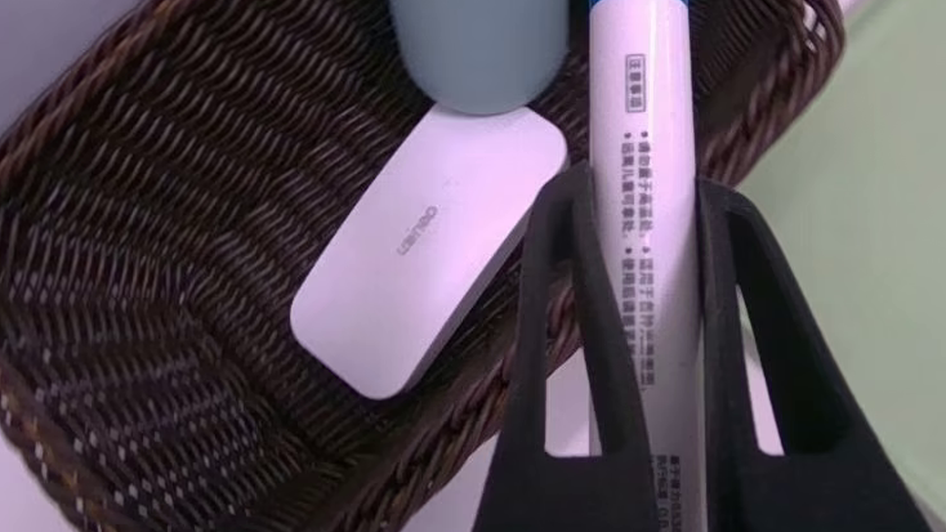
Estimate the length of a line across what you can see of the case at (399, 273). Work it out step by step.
Real span ≈ 13.0 cm
Endpoints: (330, 368), (522, 108)
Span in the image = √((522 − 330)² + (368 − 108)²) = 323 px
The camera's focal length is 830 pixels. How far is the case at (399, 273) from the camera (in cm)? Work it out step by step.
Depth = focal length × real span / span in the image = 830 × 13.0 / 323 = 33.4 cm
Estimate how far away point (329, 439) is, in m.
0.354
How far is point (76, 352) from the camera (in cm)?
31.6
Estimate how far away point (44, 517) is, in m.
0.392
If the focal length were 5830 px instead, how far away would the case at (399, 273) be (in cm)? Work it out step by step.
Depth = focal length × real span / span in the image = 5830 × 13.0 / 323 = 234.6 cm
